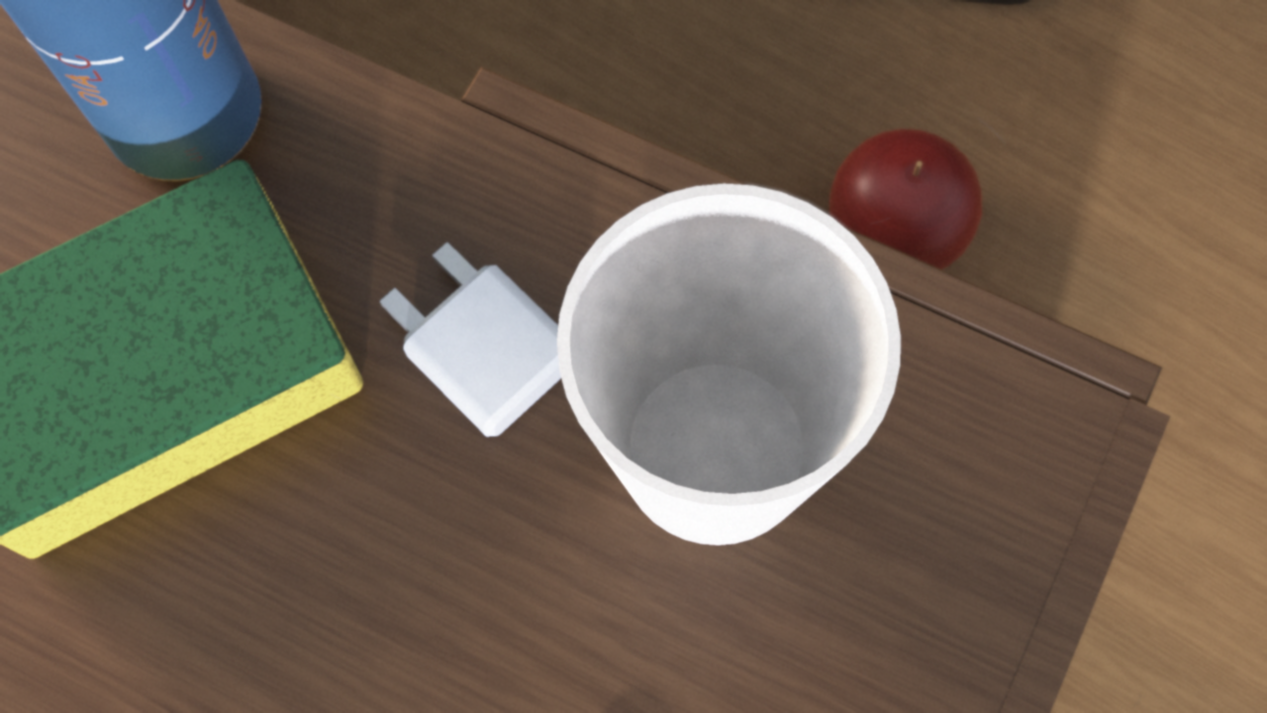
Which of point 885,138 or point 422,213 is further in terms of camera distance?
point 885,138

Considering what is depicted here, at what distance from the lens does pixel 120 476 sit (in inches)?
17.12

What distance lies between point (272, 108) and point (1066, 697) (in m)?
0.437

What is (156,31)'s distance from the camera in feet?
1.376

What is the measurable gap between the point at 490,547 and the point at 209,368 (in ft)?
0.320

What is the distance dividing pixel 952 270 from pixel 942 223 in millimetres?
61

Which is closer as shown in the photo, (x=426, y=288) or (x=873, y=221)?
(x=426, y=288)

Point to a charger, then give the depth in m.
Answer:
(481, 344), 0.459 m

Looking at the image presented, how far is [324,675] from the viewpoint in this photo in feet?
1.448

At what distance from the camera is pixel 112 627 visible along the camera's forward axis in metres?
0.447

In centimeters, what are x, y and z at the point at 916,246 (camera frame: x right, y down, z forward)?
(13.2, -5.1, 70.5)

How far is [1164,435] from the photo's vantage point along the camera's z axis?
727mm

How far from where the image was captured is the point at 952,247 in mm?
711

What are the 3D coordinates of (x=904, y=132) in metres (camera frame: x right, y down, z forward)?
(0.129, -0.107, 0.720)

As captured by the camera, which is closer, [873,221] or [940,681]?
[940,681]

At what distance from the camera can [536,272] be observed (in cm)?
48.2

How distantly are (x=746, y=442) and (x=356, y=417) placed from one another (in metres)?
0.120

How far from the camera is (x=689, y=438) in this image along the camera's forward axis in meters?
0.459
